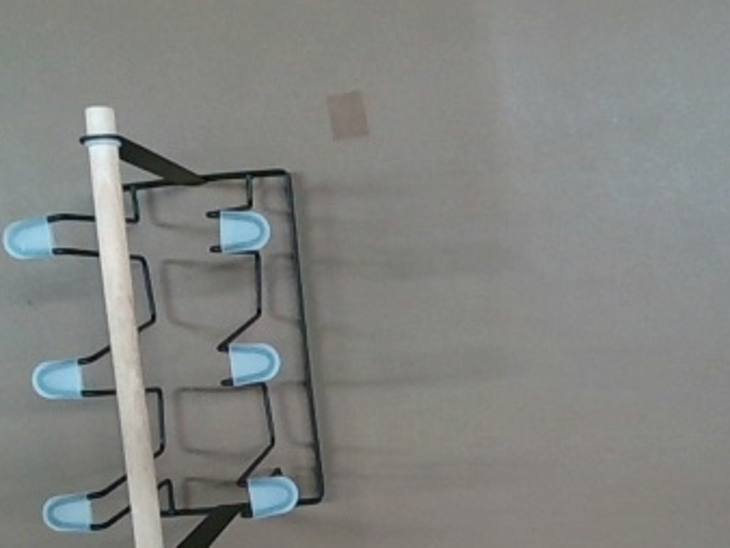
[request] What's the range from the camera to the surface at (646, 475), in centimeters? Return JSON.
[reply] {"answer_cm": 55.7}
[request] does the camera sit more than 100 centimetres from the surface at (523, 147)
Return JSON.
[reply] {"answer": false}
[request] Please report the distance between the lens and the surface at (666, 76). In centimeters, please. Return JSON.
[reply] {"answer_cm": 55.9}
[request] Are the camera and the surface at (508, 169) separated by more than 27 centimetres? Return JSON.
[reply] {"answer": true}
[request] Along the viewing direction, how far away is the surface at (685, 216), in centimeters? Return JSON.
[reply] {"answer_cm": 55.7}
